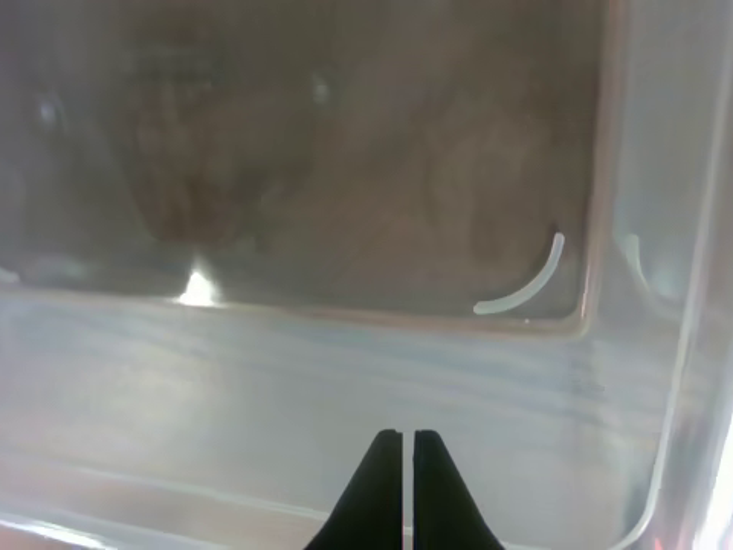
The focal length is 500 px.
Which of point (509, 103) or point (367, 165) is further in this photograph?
point (367, 165)

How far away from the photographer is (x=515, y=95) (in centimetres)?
14.8

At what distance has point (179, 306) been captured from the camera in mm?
222

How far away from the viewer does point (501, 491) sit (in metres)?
0.194

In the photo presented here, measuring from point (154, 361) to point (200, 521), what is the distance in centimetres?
8.8

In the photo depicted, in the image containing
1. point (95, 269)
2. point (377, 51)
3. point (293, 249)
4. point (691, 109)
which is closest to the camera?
point (691, 109)

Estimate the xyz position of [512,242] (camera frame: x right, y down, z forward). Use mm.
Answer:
(49, -11, 162)

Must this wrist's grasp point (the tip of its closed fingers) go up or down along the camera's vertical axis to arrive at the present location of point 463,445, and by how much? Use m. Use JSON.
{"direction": "down", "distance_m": 0.033}

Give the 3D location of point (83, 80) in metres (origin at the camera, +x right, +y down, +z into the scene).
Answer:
(-0.110, -0.076, 0.201)

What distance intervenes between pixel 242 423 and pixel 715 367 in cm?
19.1

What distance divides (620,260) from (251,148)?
0.134 metres

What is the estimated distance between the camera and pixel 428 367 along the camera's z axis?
0.188m

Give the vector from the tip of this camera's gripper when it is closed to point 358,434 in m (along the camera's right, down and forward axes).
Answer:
(-0.011, 0.033, 0.116)

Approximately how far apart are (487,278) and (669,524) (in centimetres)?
11.4

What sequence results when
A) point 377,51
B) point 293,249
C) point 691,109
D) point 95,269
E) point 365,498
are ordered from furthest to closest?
point 95,269 > point 293,249 > point 377,51 > point 691,109 > point 365,498

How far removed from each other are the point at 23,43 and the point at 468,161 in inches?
7.21

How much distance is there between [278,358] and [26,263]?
5.32 inches

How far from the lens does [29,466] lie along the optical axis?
29.4 cm

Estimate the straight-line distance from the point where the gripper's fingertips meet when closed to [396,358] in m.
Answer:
0.097

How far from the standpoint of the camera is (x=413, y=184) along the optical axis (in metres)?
0.168

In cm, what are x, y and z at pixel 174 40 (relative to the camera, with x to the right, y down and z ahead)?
(-6.8, -8.4, 18.2)

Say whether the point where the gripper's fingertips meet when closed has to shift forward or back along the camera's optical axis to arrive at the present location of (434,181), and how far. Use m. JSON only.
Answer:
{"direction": "forward", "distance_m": 0.070}

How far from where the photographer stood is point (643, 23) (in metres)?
0.130

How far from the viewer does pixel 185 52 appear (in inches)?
7.16

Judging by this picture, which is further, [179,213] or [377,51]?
[179,213]

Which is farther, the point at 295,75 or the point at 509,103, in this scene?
the point at 295,75

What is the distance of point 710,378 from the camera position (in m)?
0.152
